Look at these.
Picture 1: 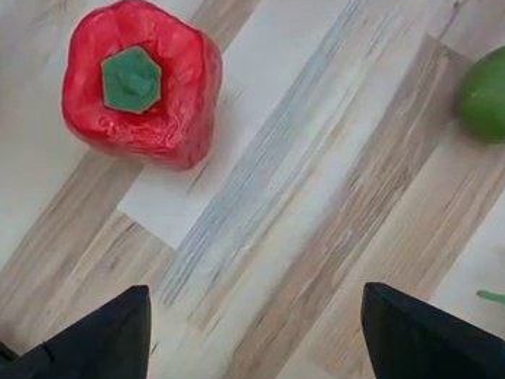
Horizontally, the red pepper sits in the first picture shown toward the left.
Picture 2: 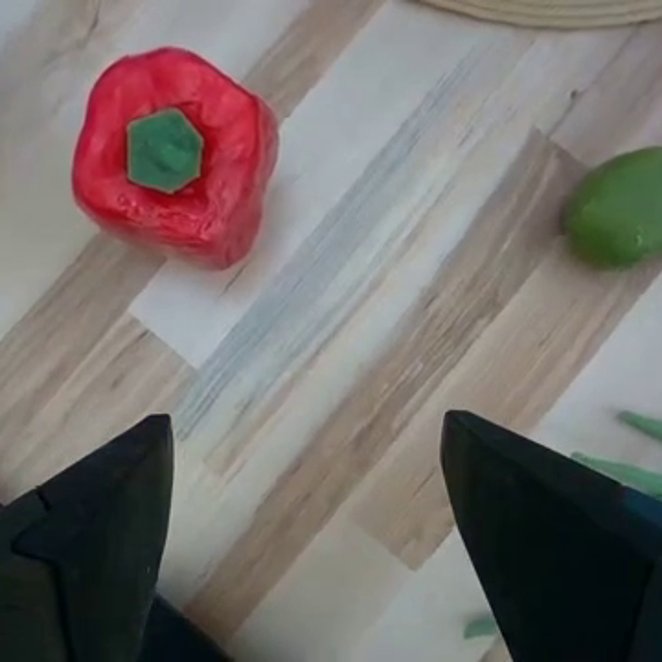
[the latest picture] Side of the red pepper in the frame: left.
